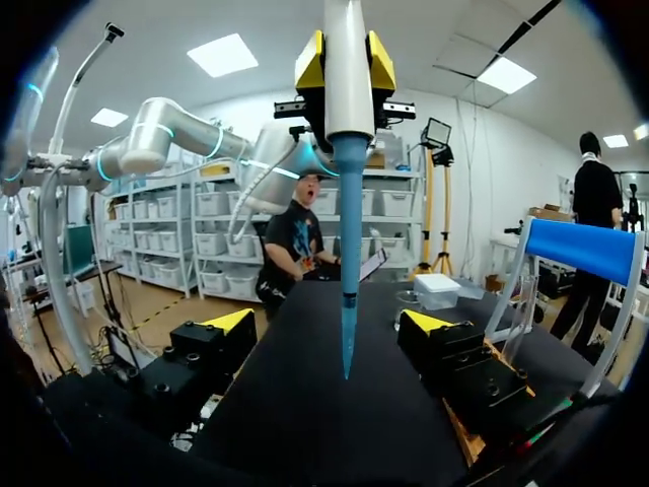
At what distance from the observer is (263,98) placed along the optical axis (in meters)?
2.270

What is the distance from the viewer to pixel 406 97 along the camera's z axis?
2155 millimetres

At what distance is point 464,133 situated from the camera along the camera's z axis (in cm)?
214.0

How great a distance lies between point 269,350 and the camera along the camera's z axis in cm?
36.0

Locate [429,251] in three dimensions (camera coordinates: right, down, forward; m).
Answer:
(1.181, 0.164, 2.312)

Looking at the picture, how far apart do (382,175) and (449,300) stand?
148.8cm

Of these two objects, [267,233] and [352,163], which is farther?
[267,233]

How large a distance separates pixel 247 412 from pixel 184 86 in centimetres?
316.7

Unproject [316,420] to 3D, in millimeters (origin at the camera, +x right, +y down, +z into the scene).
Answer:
(-15, 240, 203)

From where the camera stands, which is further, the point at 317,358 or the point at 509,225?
the point at 509,225

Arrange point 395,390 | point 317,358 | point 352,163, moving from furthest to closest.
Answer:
point 317,358
point 395,390
point 352,163

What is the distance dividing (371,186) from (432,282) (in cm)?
184.3

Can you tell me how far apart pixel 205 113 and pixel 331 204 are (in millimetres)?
2388

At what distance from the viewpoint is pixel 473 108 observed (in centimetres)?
207.7

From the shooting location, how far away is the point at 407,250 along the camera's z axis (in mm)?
2289

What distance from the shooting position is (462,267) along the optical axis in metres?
2.323

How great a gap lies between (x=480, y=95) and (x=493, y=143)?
0.701 meters

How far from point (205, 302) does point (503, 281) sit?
135.38 inches

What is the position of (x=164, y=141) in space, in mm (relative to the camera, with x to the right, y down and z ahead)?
(-381, -222, 352)

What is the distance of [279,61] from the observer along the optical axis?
1676mm

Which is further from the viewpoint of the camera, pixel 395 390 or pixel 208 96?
pixel 208 96

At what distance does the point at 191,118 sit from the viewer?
16.44 inches

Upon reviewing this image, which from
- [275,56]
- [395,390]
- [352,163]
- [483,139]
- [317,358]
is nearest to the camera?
[352,163]
